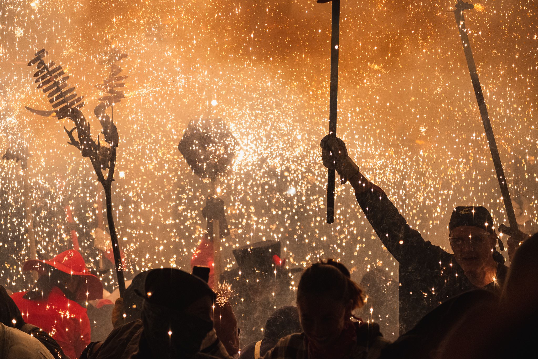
**Question:** Ignoring perspective, which is bigger, the eyeglasses on face at x=468, y=240 or the festival costume hat at x=72, y=268?
**Answer:** The festival costume hat.

**Question:** Can the hand, opened 3 ft, get around the person wearing embroidered cap at x=420, y=254? (yes/no)
**Answer:** Yes.

**Question:** I'm wondering whether the dragon-shaped metal sculpture at x=83, y=131 is less wide than 0.5 ft. (yes/no)
**Answer:** No.

